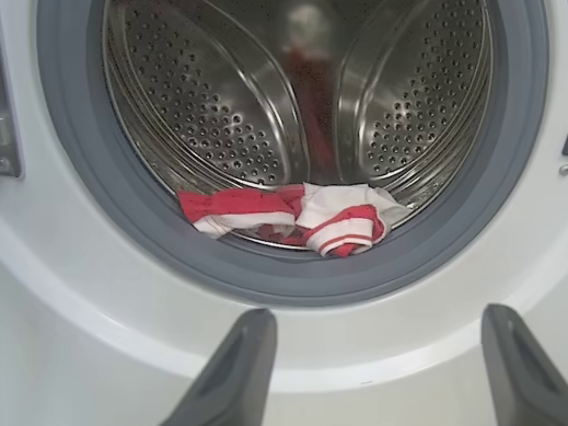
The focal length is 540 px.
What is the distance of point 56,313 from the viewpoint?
42.2cm

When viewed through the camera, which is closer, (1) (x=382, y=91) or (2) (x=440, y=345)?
(2) (x=440, y=345)

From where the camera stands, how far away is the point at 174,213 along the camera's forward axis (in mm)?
450

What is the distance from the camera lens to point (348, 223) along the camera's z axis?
0.460 meters

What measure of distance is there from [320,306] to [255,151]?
1.173 feet

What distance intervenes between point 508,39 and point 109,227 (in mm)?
306

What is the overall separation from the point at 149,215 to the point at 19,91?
0.361 feet

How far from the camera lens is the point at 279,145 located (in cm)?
73.7

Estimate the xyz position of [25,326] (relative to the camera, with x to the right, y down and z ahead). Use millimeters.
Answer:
(-193, 87, 429)

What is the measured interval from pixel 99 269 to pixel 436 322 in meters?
0.270

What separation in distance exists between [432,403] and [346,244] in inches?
6.48

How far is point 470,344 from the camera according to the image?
423mm

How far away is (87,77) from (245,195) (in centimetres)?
16.4

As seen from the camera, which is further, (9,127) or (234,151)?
(234,151)

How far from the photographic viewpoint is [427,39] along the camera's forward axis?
66.5cm

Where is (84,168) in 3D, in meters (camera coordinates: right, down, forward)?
(-0.133, -0.029, 0.394)

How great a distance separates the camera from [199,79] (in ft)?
2.384

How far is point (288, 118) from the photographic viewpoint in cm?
72.7

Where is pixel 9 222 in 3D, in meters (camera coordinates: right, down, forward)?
(-0.191, 0.009, 0.412)

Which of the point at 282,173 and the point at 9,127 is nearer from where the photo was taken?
the point at 9,127

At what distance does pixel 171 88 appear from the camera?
733mm
